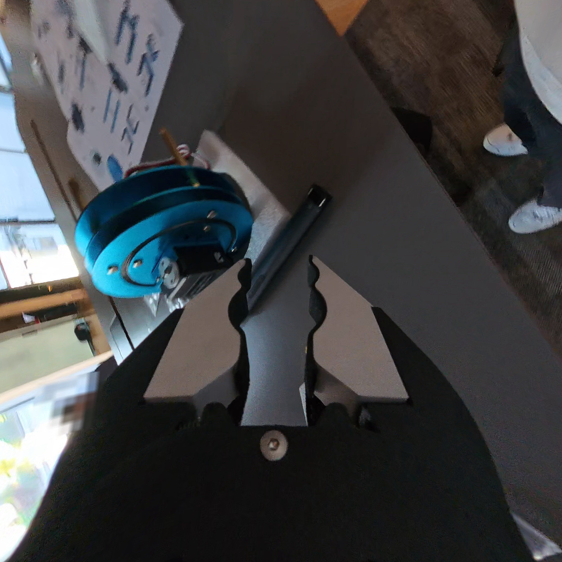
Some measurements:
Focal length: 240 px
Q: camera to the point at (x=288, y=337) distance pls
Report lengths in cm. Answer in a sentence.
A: The point at (x=288, y=337) has a depth from the camera of 22.2 centimetres.
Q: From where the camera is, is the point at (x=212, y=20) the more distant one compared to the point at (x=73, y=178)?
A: No.
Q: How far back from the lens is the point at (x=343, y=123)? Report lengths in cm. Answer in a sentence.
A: Along the camera's viewing axis, the point at (x=343, y=123) is 15.1 centimetres out.
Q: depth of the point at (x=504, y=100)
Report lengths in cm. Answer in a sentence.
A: The range from the camera to the point at (x=504, y=100) is 35.6 centimetres.
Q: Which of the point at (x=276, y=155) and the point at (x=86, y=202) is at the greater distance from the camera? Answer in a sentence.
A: Of the point at (x=276, y=155) and the point at (x=86, y=202), the one with the larger depth is the point at (x=86, y=202).
